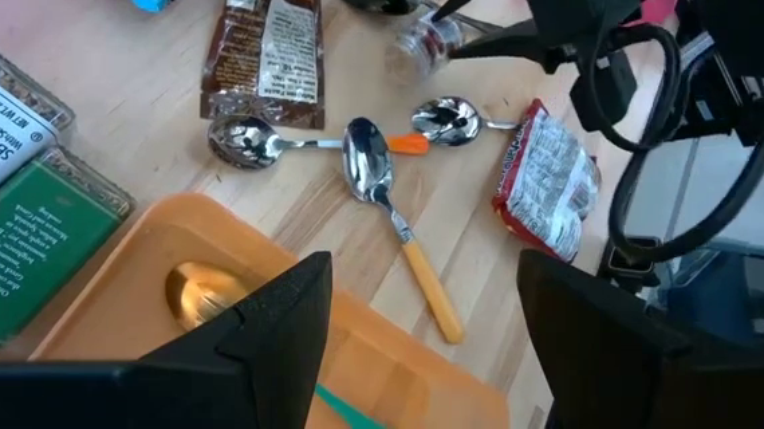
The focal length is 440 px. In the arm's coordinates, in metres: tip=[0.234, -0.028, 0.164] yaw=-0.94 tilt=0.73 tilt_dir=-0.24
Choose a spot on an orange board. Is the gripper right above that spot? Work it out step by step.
Orange board: at (130, 309)
Spot straight below the gripper: (235, 249)
Gap right in the image ≈ -0.053 m
Gap up in the image ≈ -0.030 m
Image right, in the arm's axes = (cos(yaw), sin(yaw)) = (cos(-0.94), sin(-0.94)) = (0.590, -0.808)
Image up, in the arm's axes = (-sin(yaw), cos(yaw)) = (0.808, 0.590)
Move = gap right * image right + gap up * image up = -0.053 * (0.590, -0.808) + (-0.030) * (0.808, 0.590) = (-0.056, 0.025) m
Target = tip + move = (0.234, -0.028) + (-0.056, 0.025) = (0.178, -0.003) m
Distance to move = sqrt((-0.056)^2 + 0.025^2) = 0.061 m
Lined up (within 0.02 m)? 0.061 >= 0.02, so no
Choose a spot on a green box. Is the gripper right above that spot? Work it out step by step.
Green box: at (23, 227)
Spot straight below the gripper: (235, 249)
Gap right in the image ≈ -0.094 m
Gap up in the image ≈ 0.012 m
Image right, in the arm's axes = (cos(yaw), sin(yaw)) = (cos(-0.94), sin(-0.94)) = (0.590, -0.808)
Image up, in the arm's axes = (-sin(yaw), cos(yaw)) = (0.808, 0.590)
Move = gap right * image right + gap up * image up = -0.094 * (0.590, -0.808) + 0.012 * (0.808, 0.590) = (-0.046, 0.083) m
Target = tip + move = (0.234, -0.028) + (-0.046, 0.083) = (0.188, 0.055) m
Distance to move = sqrt((-0.046)^2 + 0.083^2) = 0.095 m
Lined up (within 0.02 m)? 0.095 >= 0.02, so no
